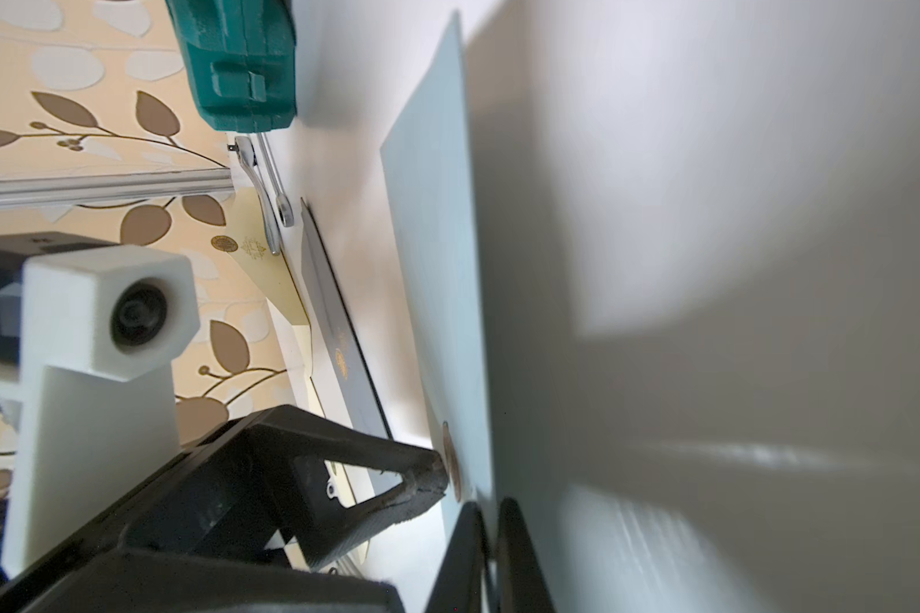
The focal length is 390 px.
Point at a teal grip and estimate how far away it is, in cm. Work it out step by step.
Pixel: (235, 33)
Edges: (182, 57), (291, 24)
Apparent size = sqrt((291 - 182)**2 + (57 - 24)**2) = 114 px
Real size ~ 6.0 cm
Depth = focal length * real size / apparent size = 390 * 6.0 / 114 = 20.5 cm
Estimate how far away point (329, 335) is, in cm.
33.6
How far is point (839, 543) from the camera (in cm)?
6.1
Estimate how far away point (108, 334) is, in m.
0.115
